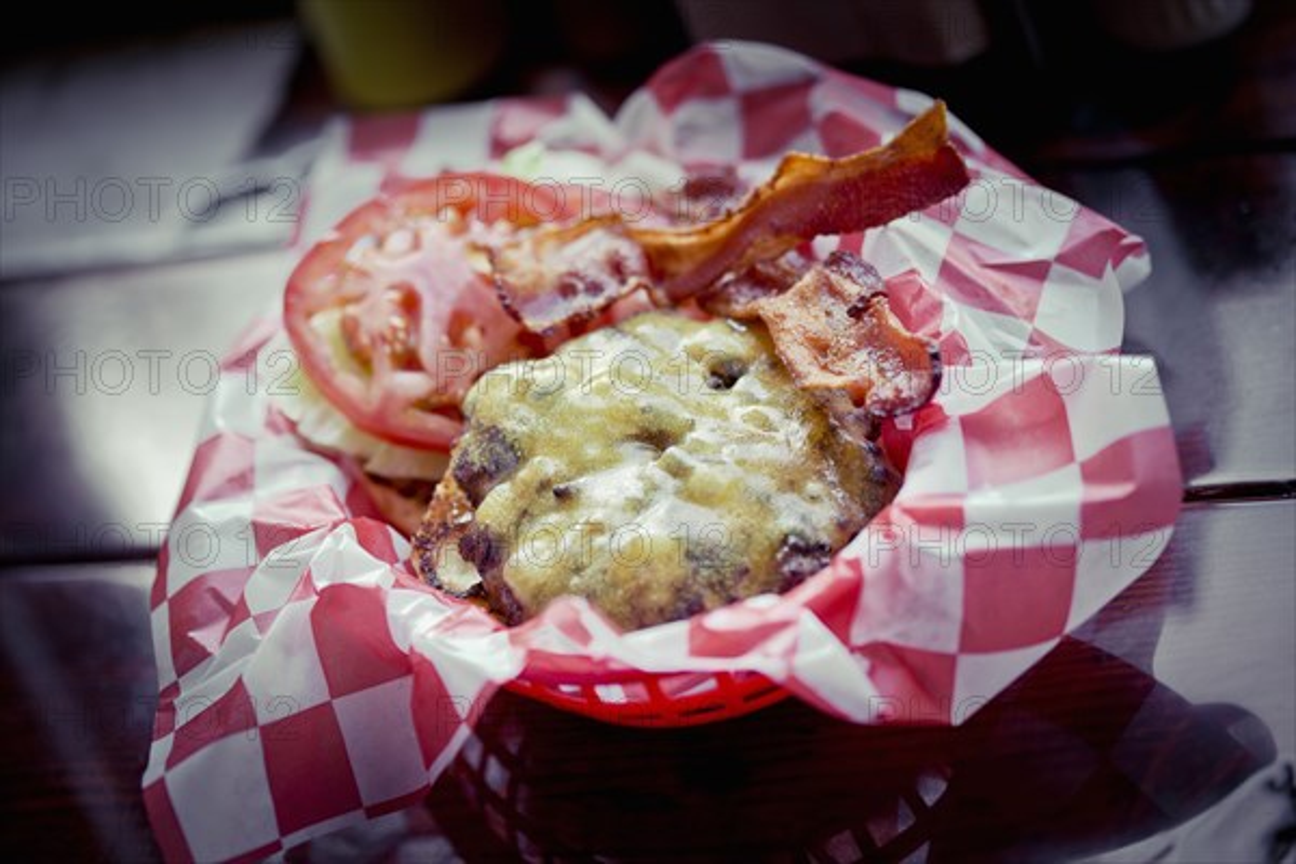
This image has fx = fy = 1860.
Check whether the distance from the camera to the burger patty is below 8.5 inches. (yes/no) no
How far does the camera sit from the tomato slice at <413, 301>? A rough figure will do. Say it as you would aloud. nineteen inches
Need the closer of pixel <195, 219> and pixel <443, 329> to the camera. pixel <443, 329>
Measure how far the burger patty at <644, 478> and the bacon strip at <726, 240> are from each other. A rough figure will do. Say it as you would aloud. three inches
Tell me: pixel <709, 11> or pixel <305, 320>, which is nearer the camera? pixel <305, 320>
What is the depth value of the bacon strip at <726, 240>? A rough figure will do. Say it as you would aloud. eighteen inches
